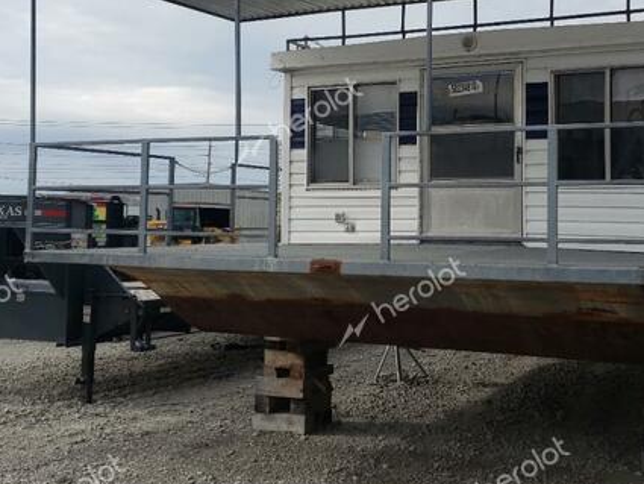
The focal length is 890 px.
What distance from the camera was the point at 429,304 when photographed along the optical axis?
19.2 ft

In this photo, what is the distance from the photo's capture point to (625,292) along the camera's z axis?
16.3 feet

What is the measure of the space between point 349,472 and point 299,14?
6560 mm

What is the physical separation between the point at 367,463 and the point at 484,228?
2548 mm

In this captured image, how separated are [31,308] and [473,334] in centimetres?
522

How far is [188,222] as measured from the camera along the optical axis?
17.7 meters

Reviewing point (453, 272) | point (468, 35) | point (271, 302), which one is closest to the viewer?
point (453, 272)

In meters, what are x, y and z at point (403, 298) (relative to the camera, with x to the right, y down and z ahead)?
(0.55, 0.37, 5.88)

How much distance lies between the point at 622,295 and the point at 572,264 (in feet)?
1.08

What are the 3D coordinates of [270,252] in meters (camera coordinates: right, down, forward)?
(-0.34, 0.07, 6.12)

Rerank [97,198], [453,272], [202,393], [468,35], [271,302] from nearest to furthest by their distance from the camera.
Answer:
[453,272] < [271,302] < [468,35] < [202,393] < [97,198]

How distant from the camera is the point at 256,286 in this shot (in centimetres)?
644

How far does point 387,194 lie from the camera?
5.73 meters

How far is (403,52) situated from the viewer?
840 centimetres

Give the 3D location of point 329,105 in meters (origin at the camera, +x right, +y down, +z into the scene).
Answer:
(0.08, -1.39, 8.98)

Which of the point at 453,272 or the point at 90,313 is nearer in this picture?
the point at 453,272

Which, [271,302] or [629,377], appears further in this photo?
[629,377]

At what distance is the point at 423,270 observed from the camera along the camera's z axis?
5.39 meters

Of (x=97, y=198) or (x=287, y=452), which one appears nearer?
(x=287, y=452)

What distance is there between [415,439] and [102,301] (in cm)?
370

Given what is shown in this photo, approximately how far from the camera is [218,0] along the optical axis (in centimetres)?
1034

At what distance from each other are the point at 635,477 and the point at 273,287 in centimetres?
288

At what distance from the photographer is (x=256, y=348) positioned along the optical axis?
12086mm
